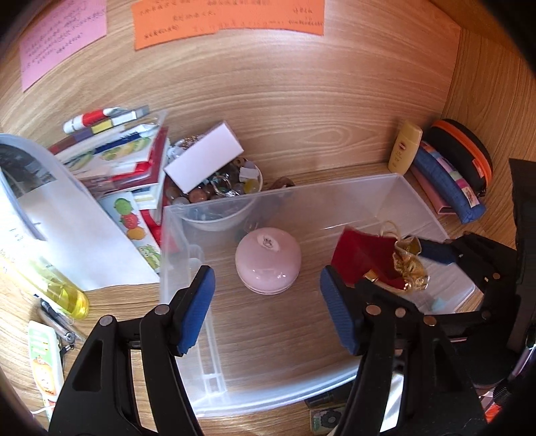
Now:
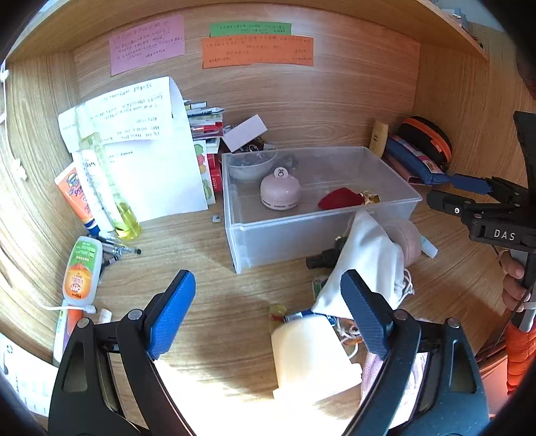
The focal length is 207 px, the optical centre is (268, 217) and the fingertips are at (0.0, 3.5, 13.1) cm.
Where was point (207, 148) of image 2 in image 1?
[137, 202]
